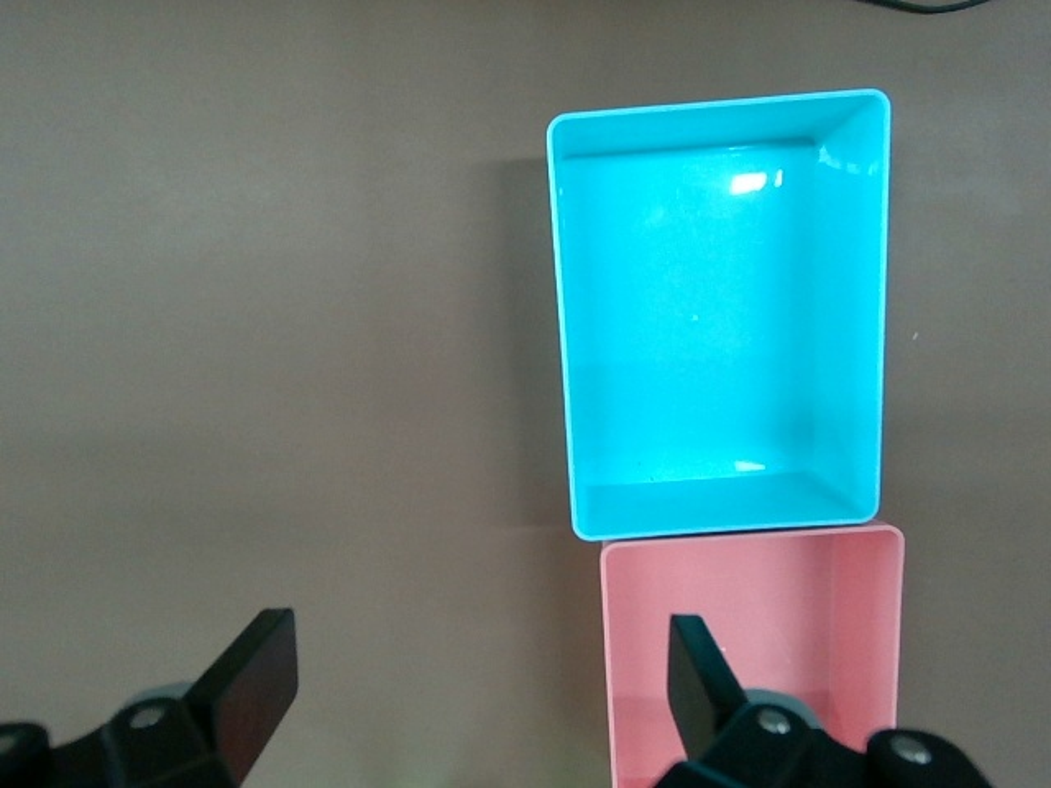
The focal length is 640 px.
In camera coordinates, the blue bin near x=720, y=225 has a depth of 56 centimeters.
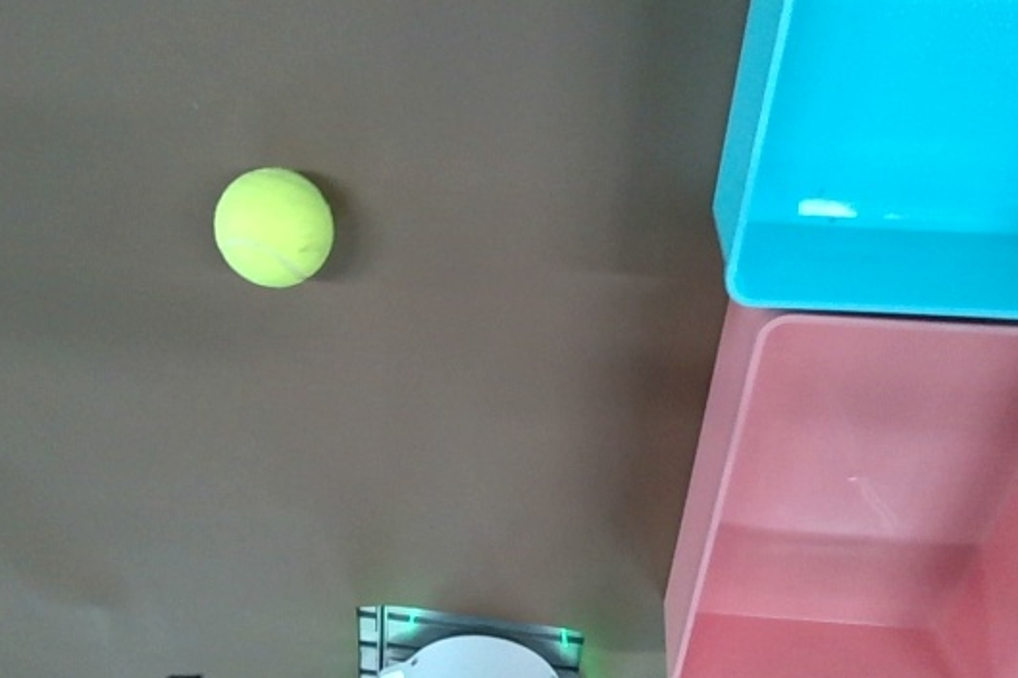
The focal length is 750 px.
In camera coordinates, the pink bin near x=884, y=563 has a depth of 56 centimeters.
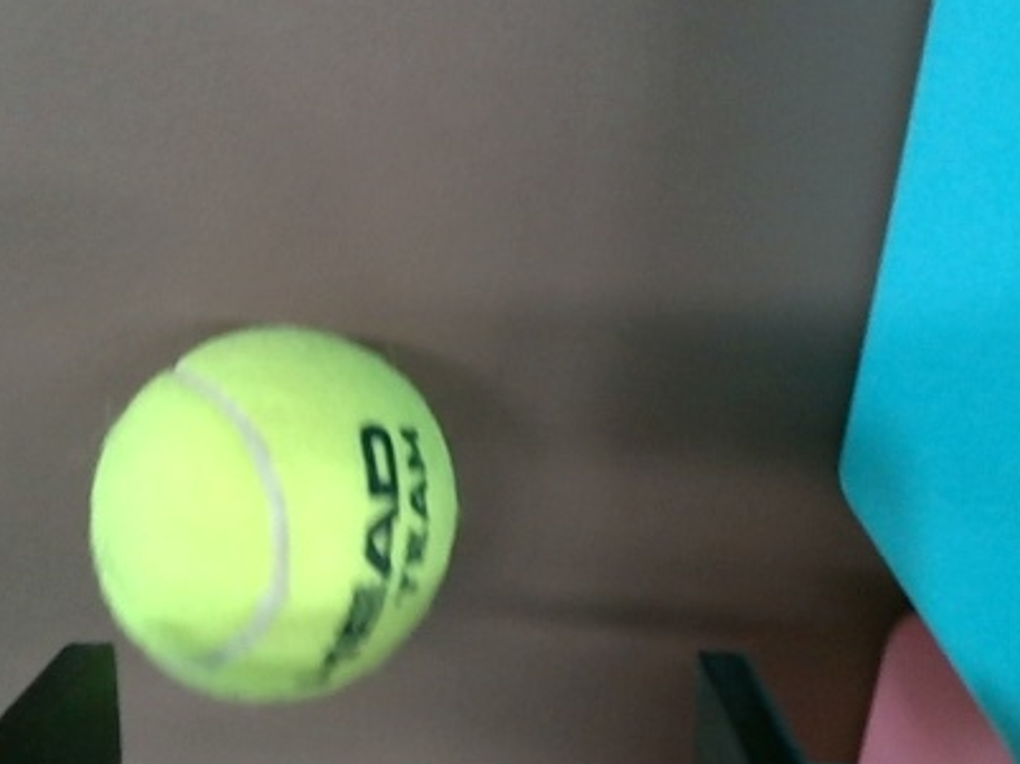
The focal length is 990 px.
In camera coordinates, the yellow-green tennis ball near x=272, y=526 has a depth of 15 centimeters.
